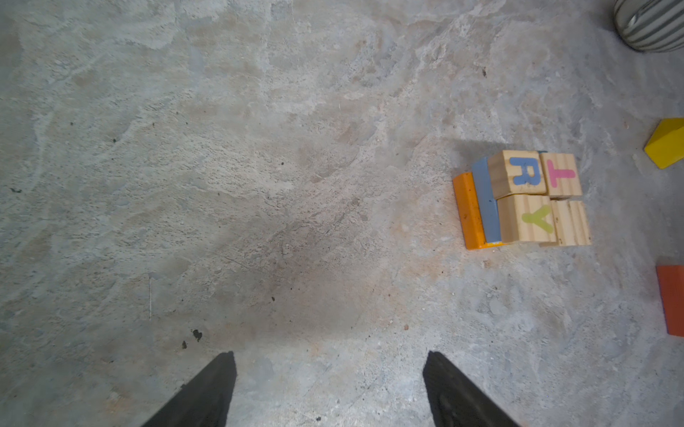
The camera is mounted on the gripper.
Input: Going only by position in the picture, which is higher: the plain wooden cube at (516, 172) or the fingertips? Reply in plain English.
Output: In the picture, the plain wooden cube at (516, 172) appears higher than the fingertips.
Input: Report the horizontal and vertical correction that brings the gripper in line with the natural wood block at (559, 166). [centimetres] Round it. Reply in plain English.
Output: Approximately 17 centimetres right and 5 centimetres up.
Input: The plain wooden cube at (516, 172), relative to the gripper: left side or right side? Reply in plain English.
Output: That's right.
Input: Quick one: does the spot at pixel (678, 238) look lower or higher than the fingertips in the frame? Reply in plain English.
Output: The spot at pixel (678, 238) is higher in the frame.
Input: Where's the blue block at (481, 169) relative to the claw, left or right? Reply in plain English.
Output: Right, no doubt.
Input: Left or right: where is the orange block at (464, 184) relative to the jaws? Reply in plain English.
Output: From what I can see, right.
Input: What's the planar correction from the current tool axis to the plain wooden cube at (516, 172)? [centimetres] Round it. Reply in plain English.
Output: You'd move 13 centimetres right and 5 centimetres up.
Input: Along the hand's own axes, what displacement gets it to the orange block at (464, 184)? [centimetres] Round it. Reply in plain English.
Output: Move 11 centimetres right, 3 centimetres up and 12 centimetres forward.
